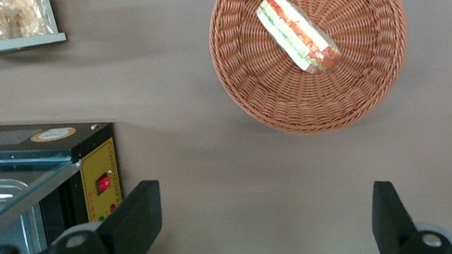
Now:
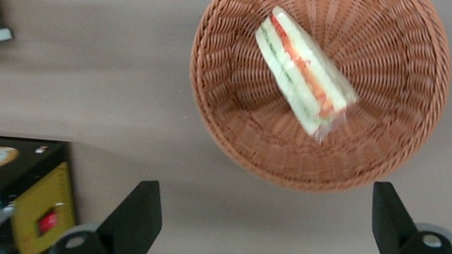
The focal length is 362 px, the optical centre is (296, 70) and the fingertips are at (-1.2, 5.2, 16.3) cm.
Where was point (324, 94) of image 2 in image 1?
[311, 41]
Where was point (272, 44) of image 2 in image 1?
[270, 16]
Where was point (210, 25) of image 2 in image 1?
[222, 7]
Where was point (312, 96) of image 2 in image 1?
[303, 43]
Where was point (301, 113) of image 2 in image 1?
[296, 56]
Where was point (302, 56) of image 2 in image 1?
[293, 18]
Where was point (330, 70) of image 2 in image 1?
[316, 29]
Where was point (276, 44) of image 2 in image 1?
[273, 15]
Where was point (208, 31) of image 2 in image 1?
[221, 12]
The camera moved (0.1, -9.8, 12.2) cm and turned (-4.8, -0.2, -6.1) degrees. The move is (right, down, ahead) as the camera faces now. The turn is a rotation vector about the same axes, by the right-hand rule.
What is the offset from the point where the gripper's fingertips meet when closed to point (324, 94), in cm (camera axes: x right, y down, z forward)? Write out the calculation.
Match in image 1: (311, 41)
Lens distortion: small
Corrected for the turn = (311, 41) rotated by (4.8, 0.2, 6.1) degrees = (317, 12)
Disparity in y = 12 - 94 = -82 px
Pixels from centre = 12 - 70 = -58 px
Depth = (focal length * move down - pixels from centre * move ahead) / disparity = (362 * (-9.8) - (-58) * 12.2) / (-82) = (-3547.6 - (-707.6)) / (-82) = -2840 / (-82) = 34.6 cm
Right of the camera = (x - centre x) * depth / focal length = (324 - 296) * 34.6 / 362 = 2.7 cm
Down from the camera = (y - centre y) * depth / focal length = (94 - 70) * 34.6 / 362 = 2.3 cm
From the fingertips = (right, down, depth) - fingertips = (2.7, 2.3, 34.6) - (-1.2, 5.2, 16.3) = (3.9, -2.9, 18.3) cm
Between the fingers? no
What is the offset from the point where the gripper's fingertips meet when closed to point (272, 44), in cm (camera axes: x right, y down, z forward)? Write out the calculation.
Match in image 1: (270, 16)
Lens distortion: small
Corrected for the turn = (270, 16) rotated by (4.8, 0.2, 6.1) degrees = (278, -18)
Disparity in y = -18 - 44 = -62 px
Pixels from centre = -18 - 70 = -88 px
Depth = (focal length * move down - pixels from centre * move ahead) / disparity = (362 * (-9.8) - (-88) * 12.2) / (-62) = (-3547.6 - (-1073.6)) / (-62) = -2474 / (-62) = 39.9 cm
Right of the camera = (x - centre x) * depth / focal length = (272 - 296) * 39.9 / 362 = -2.6 cm
Down from the camera = (y - centre y) * depth / focal length = (44 - 70) * 39.9 / 362 = -2.9 cm
From the fingertips = (right, down, depth) - fingertips = (-2.6, -2.9, 39.9) - (-1.2, 5.2, 16.3) = (-1.4, -8.1, 23.6) cm
Between the fingers? no
